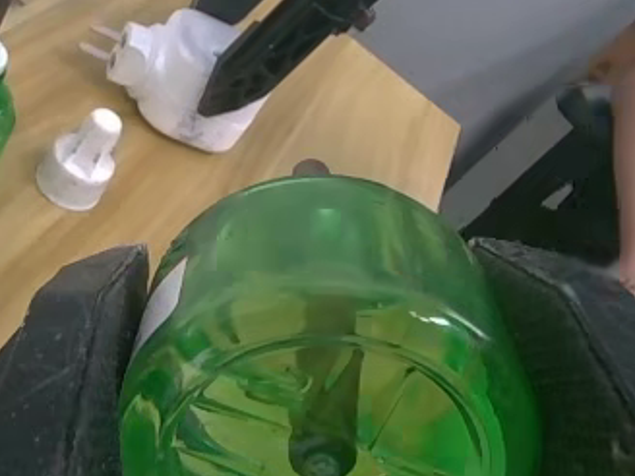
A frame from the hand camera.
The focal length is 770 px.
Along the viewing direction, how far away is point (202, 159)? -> 36.4 cm
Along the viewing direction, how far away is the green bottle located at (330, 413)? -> 7.9 cm
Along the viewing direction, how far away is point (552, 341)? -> 7.9 cm
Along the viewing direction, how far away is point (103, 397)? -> 7.4 cm
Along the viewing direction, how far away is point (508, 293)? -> 8.9 cm
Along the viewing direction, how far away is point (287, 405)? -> 7.9 cm
